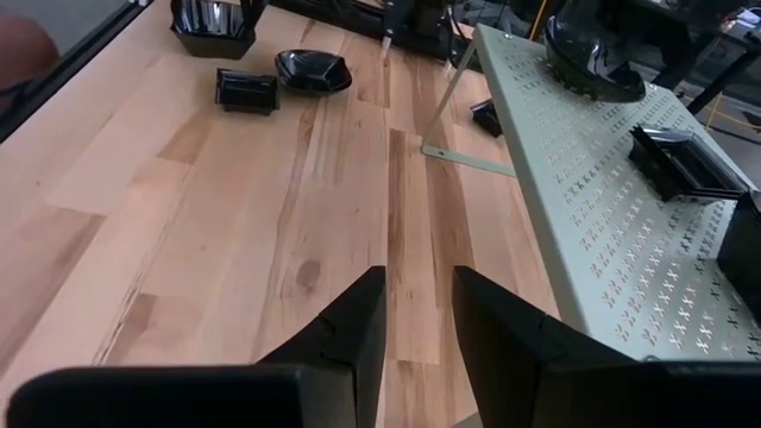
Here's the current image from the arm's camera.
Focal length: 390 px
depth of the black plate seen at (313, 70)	44.7 cm
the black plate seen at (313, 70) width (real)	8.7 cm
